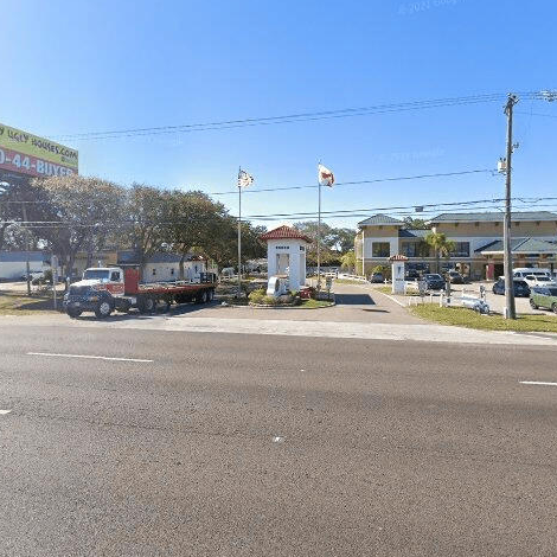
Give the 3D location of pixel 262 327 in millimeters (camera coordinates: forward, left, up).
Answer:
(16937, 675, -1989)

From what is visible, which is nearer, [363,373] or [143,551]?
[143,551]

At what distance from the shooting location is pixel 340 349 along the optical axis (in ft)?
40.3

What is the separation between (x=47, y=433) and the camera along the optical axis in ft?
18.4

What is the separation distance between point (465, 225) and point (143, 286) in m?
51.7

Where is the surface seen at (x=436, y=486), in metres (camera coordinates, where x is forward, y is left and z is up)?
(4.38, -1.62, -2.12)

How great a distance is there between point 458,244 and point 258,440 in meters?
61.3

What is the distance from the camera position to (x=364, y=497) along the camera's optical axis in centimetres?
415

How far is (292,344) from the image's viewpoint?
512 inches

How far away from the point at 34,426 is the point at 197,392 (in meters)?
2.58

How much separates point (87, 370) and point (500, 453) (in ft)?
25.8

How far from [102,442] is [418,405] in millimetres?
4850

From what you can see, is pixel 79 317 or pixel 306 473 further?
pixel 79 317

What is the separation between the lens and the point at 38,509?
385cm

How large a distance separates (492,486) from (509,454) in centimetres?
98

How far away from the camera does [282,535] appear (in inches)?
140

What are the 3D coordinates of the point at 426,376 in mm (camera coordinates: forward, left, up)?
(9032, -3152, -2082)

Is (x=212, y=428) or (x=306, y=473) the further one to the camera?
(x=212, y=428)

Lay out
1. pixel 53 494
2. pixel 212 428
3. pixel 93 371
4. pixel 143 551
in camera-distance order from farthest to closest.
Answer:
pixel 93 371 → pixel 212 428 → pixel 53 494 → pixel 143 551

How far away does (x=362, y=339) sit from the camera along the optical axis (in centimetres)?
1426

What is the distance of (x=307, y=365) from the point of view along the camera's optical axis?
9903 millimetres

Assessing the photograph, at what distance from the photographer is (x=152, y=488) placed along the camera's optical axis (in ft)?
13.9

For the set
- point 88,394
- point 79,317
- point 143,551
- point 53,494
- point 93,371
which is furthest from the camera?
point 79,317
